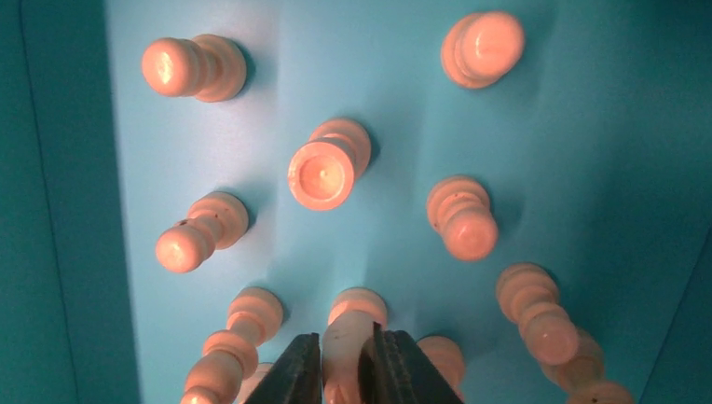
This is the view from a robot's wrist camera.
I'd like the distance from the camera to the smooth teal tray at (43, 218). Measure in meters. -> 0.118
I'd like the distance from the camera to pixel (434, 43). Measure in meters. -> 0.096
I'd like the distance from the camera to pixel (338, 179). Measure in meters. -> 0.078
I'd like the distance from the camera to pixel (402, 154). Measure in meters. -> 0.105
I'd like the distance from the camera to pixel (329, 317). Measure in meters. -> 0.115
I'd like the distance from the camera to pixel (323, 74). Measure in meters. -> 0.101
